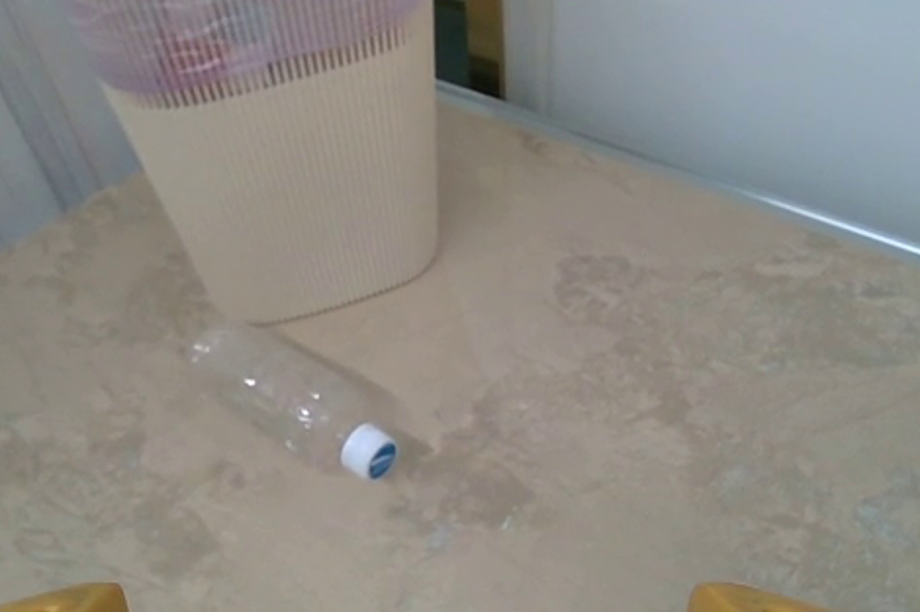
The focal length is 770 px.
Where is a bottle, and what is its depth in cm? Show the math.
Position in the image: (294, 395)
Opposite edges: (273, 434), (321, 362)
Size in pixels = √((321 - 273)² + (434 - 362)²) = 87 px
Actual size ≈ 5.9 cm
Depth = focal length × actual size / size in pixels = 770 × 5.9 / 87 = 52.2 cm
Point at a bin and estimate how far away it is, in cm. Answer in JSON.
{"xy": [255, 34], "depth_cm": 44.0}
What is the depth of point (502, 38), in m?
0.864
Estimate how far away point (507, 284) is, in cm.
61.5
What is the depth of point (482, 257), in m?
0.642
